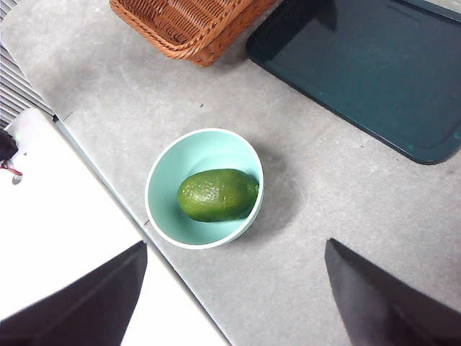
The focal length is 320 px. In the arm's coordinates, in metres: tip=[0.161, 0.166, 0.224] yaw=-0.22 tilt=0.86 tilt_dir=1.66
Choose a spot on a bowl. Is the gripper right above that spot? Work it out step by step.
Bowl: pixel (167, 174)
Where the gripper would land: (308, 295)
Gap right in the image ~ -0.129 m
Gap up in the image ~ 0.116 m
Image right, in the arm's axes = (cos(yaw), sin(yaw)) = (cos(-0.22), sin(-0.22)) = (0.976, -0.218)
Image up, in the arm's axes = (-sin(yaw), cos(yaw)) = (0.218, 0.976)
Move = gap right * image right + gap up * image up = -0.129 * (0.976, -0.218) + 0.116 * (0.218, 0.976) = (-0.101, 0.141) m
Goal = tip + move = (0.161, 0.166) + (-0.101, 0.141) = (0.060, 0.307) m
Distance to move = sqrt((-0.101)**2 + 0.141**2) = 0.173 m
Lined up (within 0.02 m)? 0.173 >= 0.02, so no
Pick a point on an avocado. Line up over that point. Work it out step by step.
Avocado: pixel (217, 194)
Where the gripper would land: (308, 295)
Gap right in the image ~ -0.069 m
Gap up in the image ~ 0.084 m
Image right, in the arm's axes = (cos(yaw), sin(yaw)) = (cos(-0.22), sin(-0.22)) = (0.976, -0.218)
Image up, in the arm's axes = (-sin(yaw), cos(yaw)) = (0.218, 0.976)
Move = gap right * image right + gap up * image up = -0.069 * (0.976, -0.218) + 0.084 * (0.218, 0.976) = (-0.049, 0.097) m
Goal = tip + move = (0.161, 0.166) + (-0.049, 0.097) = (0.112, 0.263) m
Distance to move = sqrt((-0.049)**2 + 0.097**2) = 0.109 m
Lined up before the move (within 0.02 m)? 0.109 >= 0.02, so no
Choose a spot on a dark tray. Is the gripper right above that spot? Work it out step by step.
Dark tray: pixel (375, 79)
Where the gripper would land: (308, 295)
Gap right in the image ~ 0.090 m
Gap up in the image ~ 0.215 m
Image right, in the arm's axes = (cos(yaw), sin(yaw)) = (cos(-0.22), sin(-0.22)) = (0.976, -0.218)
Image up, in the arm's axes = (-sin(yaw), cos(yaw)) = (0.218, 0.976)
Move = gap right * image right + gap up * image up = 0.090 * (0.976, -0.218) + 0.215 * (0.218, 0.976) = (0.135, 0.190) m
Goal = tip + move = (0.161, 0.166) + (0.135, 0.190) = (0.296, 0.356) m
Distance to move = sqrt(0.135**2 + 0.190**2) = 0.233 m
Lined up (within 0.02 m)? 0.233 >= 0.02, so no
